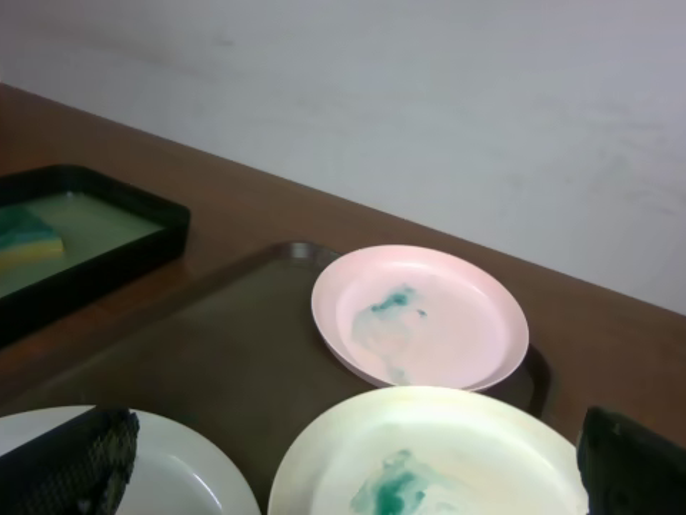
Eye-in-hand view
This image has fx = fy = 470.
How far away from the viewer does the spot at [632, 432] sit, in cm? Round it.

About 8cm.

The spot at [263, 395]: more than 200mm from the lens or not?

Yes

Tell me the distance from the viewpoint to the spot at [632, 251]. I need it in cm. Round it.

I'd estimate 56cm.

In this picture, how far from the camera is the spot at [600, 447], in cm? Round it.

Its depth is about 9cm.

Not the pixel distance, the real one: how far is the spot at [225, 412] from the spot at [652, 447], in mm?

Just about 279mm.

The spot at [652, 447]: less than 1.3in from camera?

No

